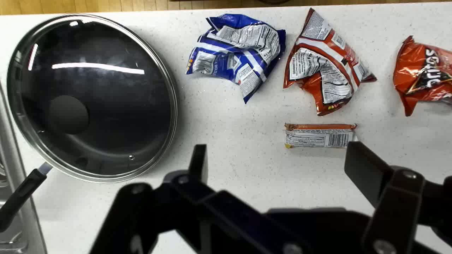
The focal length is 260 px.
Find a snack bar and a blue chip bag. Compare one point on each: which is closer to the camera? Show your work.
Snack bar: pixel (319, 136), depth ≈ 44.2 cm
Blue chip bag: pixel (240, 49), depth ≈ 39.5 cm
Depths: 39.5 < 44.2
Closer: blue chip bag
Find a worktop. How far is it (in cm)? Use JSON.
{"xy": [233, 128], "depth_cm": 47.7}
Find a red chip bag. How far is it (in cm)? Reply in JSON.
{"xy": [327, 65], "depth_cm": 39.0}
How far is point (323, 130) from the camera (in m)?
0.443
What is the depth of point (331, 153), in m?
0.474
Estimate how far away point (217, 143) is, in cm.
48.8
